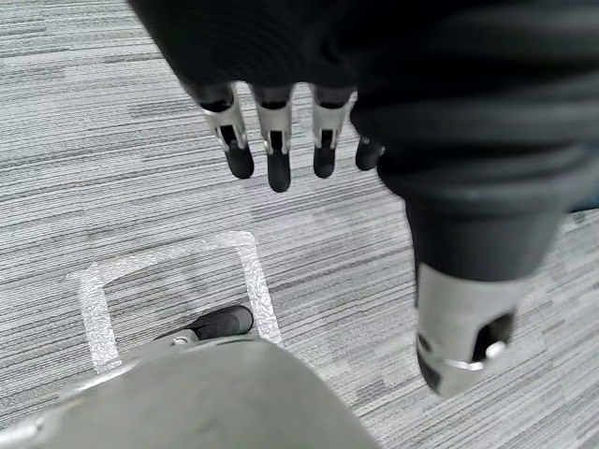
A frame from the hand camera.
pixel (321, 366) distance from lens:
22.5 inches
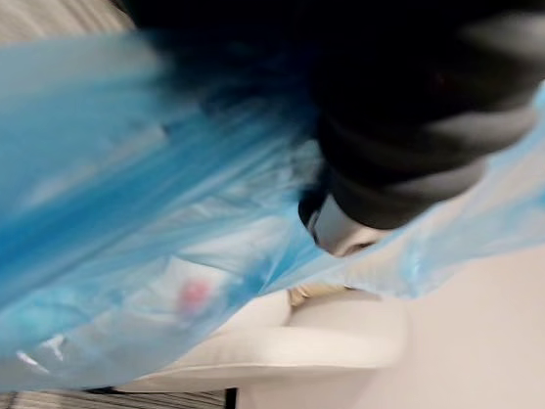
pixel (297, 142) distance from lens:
3.6 inches
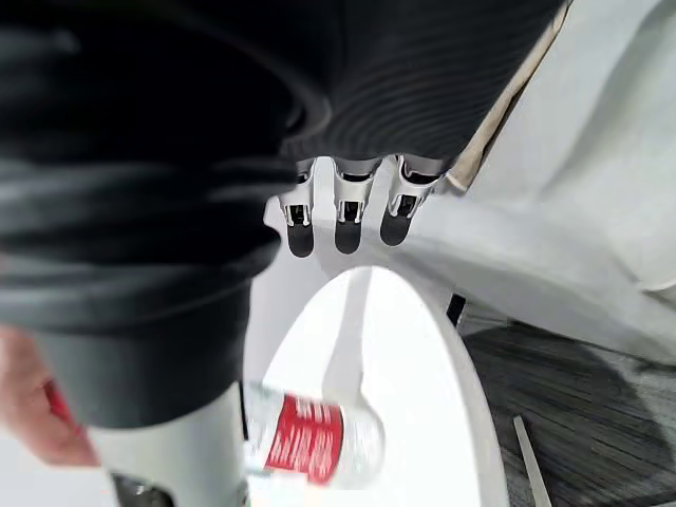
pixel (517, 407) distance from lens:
27.7 inches
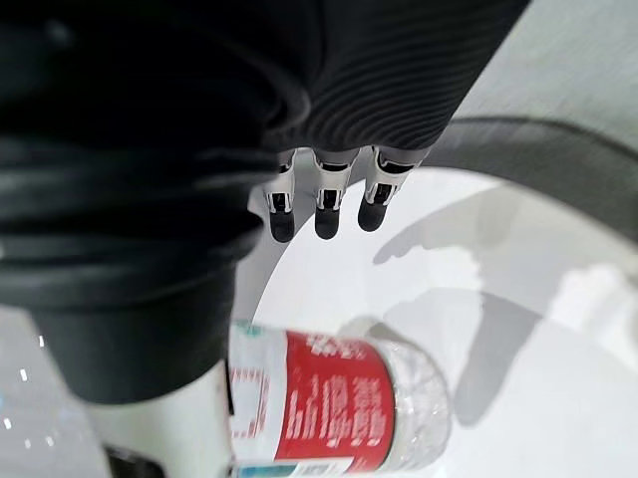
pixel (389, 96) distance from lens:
2.6 inches
